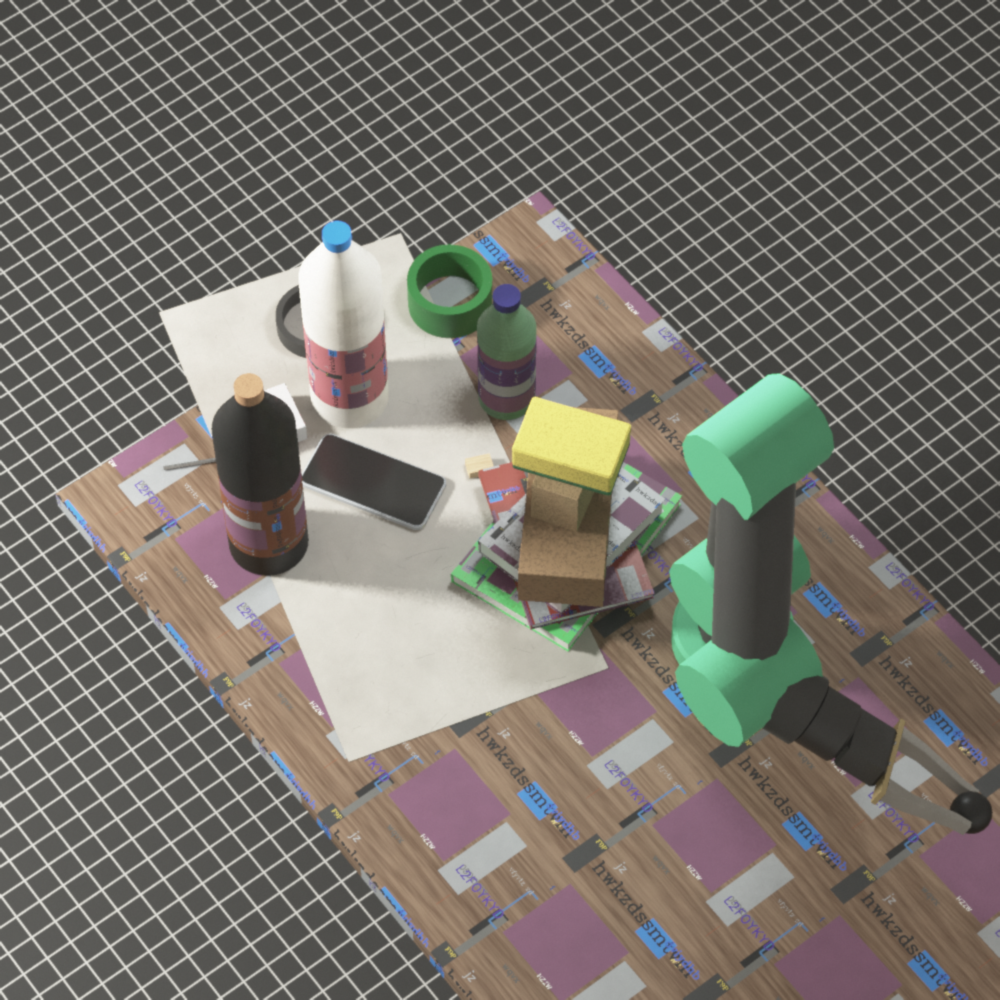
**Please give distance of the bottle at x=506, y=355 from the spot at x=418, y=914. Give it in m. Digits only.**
0.62

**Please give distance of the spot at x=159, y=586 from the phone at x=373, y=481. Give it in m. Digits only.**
0.26

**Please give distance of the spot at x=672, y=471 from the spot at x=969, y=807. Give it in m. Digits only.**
0.57

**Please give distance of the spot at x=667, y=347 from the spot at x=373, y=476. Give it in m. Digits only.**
0.38

